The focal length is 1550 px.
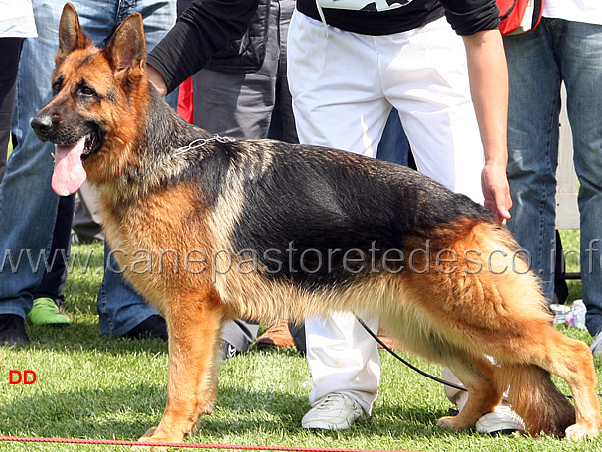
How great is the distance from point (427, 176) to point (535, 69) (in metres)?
2.87

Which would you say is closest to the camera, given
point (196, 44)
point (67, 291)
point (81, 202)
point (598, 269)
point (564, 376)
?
point (564, 376)

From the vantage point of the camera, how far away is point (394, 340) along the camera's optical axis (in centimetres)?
692

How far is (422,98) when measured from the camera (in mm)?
6771

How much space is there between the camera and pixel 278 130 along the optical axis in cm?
1070

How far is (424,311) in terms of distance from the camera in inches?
240

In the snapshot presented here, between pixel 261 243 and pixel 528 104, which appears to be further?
pixel 528 104

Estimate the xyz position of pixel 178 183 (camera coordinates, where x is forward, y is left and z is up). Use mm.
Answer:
(6306, 500, 174)

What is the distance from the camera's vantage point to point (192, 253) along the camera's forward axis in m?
6.18

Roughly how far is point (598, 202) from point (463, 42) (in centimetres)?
316

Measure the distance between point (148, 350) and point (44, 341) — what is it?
0.85m

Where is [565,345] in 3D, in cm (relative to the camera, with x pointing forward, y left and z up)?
(608, -104, -47)

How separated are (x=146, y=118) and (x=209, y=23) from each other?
101 centimetres

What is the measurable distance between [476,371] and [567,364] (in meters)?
0.77

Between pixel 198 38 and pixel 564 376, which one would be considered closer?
pixel 564 376

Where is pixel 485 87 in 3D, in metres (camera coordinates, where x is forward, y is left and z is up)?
(6.24, -0.74, 0.56)

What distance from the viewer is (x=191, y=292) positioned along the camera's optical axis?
6.18m

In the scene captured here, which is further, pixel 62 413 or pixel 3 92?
pixel 3 92

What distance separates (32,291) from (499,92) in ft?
17.2

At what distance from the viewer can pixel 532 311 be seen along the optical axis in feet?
19.8

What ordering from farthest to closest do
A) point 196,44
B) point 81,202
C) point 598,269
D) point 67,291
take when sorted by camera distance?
point 81,202 > point 67,291 > point 598,269 > point 196,44

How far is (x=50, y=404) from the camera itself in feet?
24.6

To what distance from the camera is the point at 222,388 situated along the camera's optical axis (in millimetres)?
8128
